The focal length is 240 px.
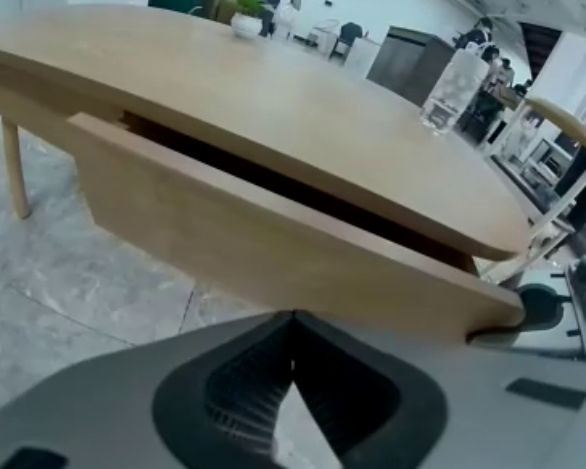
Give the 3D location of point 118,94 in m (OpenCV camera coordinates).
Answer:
(-0.125, -0.095, 0.130)

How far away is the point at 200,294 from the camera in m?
0.514

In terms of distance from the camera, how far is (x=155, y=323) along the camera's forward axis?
440 mm

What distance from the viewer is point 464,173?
26.4 cm

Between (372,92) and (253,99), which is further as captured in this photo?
(372,92)

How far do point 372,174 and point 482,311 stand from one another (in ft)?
0.460

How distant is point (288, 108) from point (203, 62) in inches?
4.75

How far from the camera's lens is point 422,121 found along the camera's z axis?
38.1cm

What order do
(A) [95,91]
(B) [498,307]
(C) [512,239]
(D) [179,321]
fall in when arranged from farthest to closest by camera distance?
(D) [179,321] > (C) [512,239] > (B) [498,307] > (A) [95,91]

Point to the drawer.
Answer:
[247, 228]

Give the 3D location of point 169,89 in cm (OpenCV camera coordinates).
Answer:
(-9.3, -10.6, 14.8)

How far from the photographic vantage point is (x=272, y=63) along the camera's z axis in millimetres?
295

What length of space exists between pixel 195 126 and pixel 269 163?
0.180 ft

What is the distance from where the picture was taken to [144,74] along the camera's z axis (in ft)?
0.494

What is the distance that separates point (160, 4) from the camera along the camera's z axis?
154.2cm

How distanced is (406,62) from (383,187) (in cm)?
161.2

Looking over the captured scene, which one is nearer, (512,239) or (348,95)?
(512,239)

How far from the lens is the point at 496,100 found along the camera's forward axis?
10.708 ft
